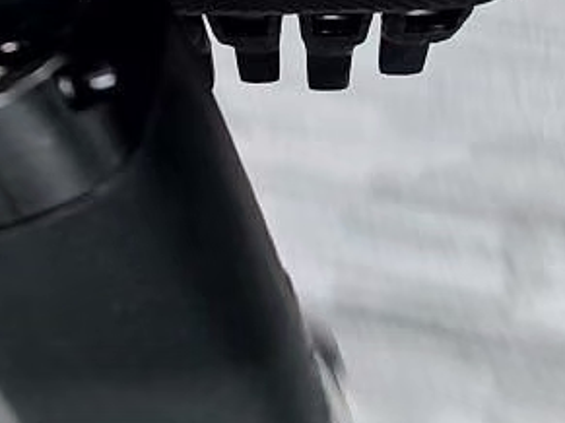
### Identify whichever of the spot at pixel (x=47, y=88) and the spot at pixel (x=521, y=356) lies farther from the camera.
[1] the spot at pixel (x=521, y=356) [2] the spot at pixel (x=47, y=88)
1

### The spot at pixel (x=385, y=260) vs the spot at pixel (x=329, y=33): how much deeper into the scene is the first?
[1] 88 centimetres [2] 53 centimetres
2

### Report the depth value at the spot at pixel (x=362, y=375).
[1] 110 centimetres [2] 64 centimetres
2

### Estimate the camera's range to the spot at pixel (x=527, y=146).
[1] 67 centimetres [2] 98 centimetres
1

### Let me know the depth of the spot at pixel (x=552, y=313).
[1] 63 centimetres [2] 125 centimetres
1

